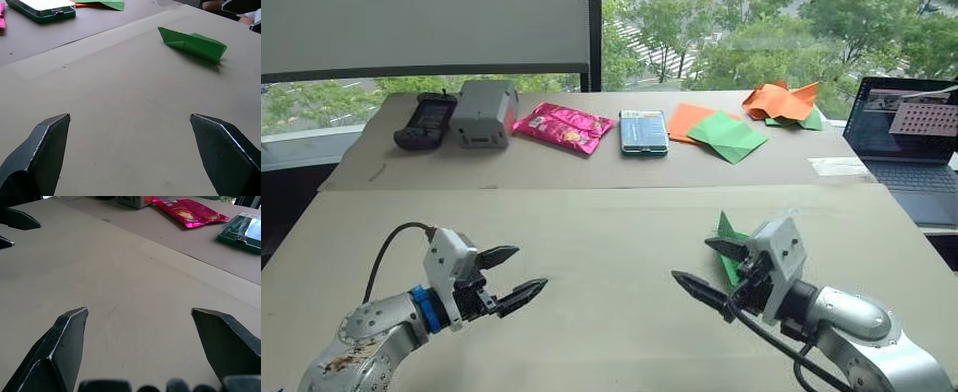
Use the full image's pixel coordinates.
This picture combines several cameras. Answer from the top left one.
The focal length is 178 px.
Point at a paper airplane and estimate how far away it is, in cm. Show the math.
Position in the image: (192, 43)
Edge pixels: (158, 30), (222, 54)
Size in the image = sqrt((222 - 158)^2 + (54 - 30)^2) = 68 px
Physical size ≈ 13.6 cm
Depth = focal length * physical size / size in the image = 178 * 13.6 / 68 = 35.6 cm
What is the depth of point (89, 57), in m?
0.30
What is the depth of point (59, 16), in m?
0.39
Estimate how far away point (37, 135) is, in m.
0.07
